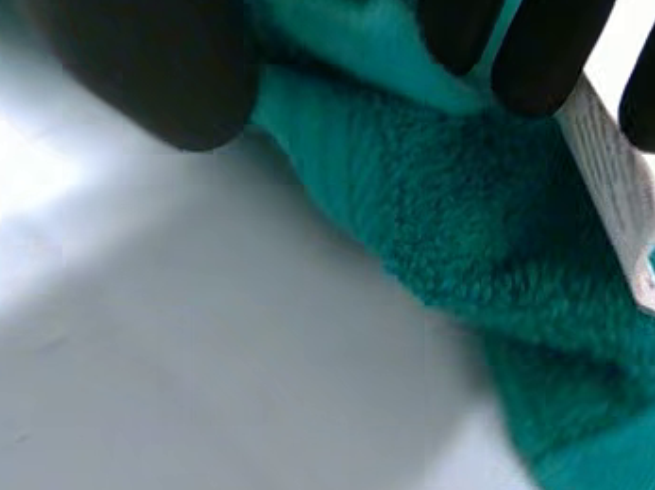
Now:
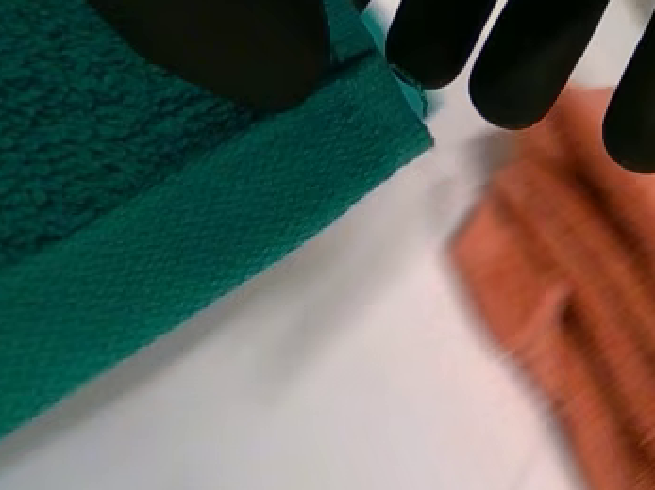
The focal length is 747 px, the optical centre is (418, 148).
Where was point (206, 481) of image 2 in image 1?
out of view
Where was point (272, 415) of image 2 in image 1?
out of view
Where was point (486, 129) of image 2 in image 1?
out of view
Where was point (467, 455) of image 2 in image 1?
out of view
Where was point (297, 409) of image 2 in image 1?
out of view
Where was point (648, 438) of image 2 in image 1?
out of view
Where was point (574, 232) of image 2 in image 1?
out of view
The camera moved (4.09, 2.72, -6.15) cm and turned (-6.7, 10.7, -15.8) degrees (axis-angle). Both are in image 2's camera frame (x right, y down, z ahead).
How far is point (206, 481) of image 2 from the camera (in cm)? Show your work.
Match in image 1: out of view, so can't triangulate
Estimated depth: about 18.5 cm
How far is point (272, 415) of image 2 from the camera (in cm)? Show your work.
Match in image 1: out of view, so can't triangulate
Estimated depth: about 20.6 cm
